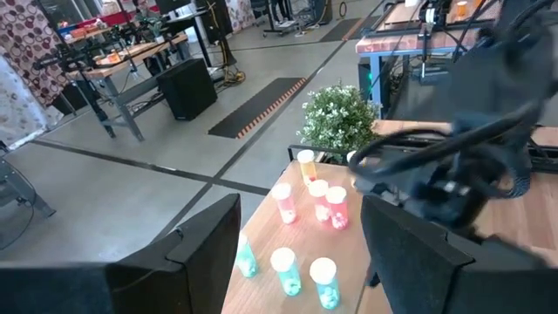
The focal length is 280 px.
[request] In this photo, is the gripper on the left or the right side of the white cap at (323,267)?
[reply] left
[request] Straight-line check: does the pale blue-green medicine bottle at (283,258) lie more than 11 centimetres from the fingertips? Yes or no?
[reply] yes
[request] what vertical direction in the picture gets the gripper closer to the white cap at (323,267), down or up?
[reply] down
